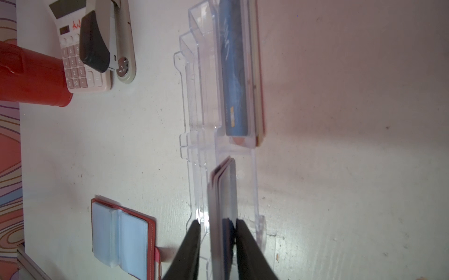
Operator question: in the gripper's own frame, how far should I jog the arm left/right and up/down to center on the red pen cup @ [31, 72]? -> 316 mm left, then 65 mm up
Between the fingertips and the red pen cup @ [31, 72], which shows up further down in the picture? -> The fingertips
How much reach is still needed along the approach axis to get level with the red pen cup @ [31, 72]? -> About 220 mm
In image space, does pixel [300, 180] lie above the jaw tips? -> Yes
